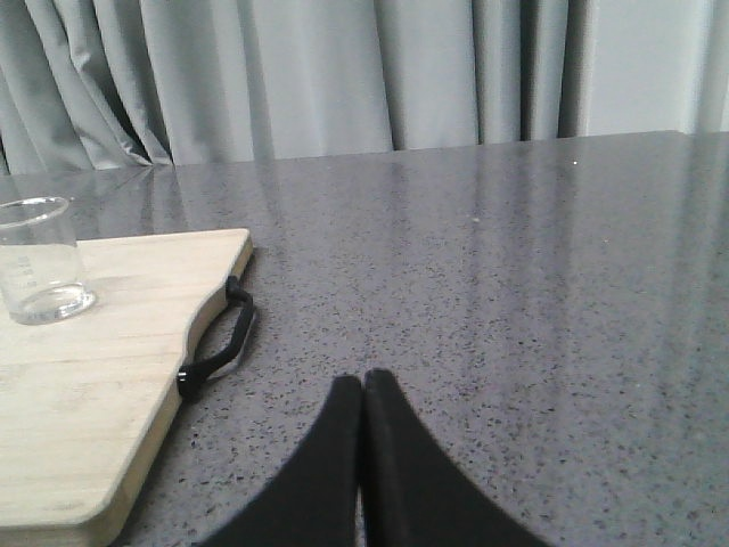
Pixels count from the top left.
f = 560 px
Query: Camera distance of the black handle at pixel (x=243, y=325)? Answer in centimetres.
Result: Close to 30.9 centimetres.
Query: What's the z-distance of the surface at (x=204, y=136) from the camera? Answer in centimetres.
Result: It's about 73.9 centimetres away.
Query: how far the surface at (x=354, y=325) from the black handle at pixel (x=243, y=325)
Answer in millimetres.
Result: Just about 63 millimetres.
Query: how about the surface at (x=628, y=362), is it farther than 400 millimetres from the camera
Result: Nope
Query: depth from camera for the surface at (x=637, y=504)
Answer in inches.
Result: It's about 7.7 inches away.
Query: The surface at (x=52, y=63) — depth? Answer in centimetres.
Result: I'd estimate 69.0 centimetres.
